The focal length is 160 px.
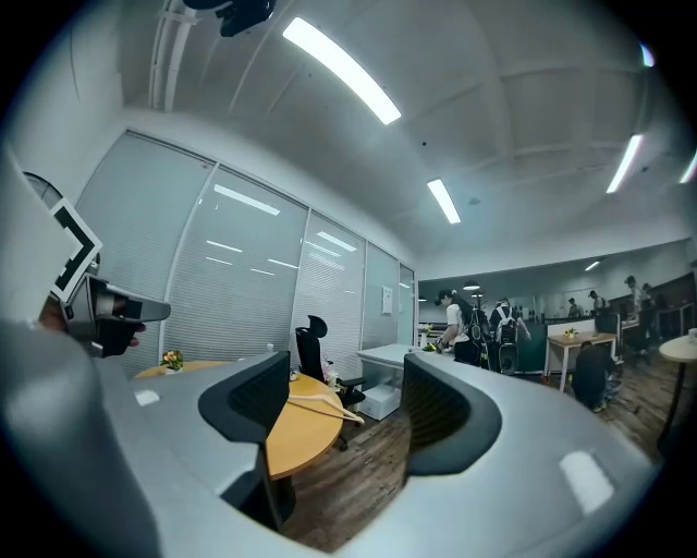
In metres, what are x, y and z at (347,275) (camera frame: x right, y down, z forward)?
(0.011, -0.019, 2.127)

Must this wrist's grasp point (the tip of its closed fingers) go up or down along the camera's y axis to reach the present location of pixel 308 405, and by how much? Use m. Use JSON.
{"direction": "down", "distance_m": 0.505}

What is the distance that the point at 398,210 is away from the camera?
3334 mm

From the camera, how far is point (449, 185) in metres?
2.517

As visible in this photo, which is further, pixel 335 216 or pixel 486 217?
pixel 486 217

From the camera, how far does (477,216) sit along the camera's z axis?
9.749 feet

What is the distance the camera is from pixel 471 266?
9.654ft

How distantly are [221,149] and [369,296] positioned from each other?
8.186ft

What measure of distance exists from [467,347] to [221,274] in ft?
7.652

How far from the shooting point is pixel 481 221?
114.15 inches

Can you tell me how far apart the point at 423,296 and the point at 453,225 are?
1.895 m

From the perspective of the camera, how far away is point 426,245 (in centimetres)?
372.2

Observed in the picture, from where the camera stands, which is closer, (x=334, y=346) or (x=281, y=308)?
(x=281, y=308)

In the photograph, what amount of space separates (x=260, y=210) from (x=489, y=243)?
3957mm

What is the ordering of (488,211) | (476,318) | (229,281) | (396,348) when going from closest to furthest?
1. (229,281)
2. (476,318)
3. (396,348)
4. (488,211)

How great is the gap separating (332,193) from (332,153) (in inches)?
28.80

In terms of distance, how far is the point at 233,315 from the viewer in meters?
1.143

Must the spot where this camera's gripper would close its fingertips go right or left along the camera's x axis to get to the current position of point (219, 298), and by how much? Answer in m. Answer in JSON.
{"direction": "left", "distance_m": 0.979}

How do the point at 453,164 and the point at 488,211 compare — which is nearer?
the point at 453,164

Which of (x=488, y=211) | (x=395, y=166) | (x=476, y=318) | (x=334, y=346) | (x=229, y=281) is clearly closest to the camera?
(x=229, y=281)

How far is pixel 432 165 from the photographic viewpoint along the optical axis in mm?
2177

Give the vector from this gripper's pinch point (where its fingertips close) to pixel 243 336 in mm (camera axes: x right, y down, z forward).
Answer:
(-837, 432, 1064)

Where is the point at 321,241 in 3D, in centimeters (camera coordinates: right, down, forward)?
(-29.6, -41.3, 188.9)

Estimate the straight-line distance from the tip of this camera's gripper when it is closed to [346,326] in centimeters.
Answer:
196.9

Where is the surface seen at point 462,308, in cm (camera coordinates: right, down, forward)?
(120.6, 33.9, 150.6)

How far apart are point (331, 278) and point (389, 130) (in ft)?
7.032

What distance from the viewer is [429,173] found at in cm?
234.1
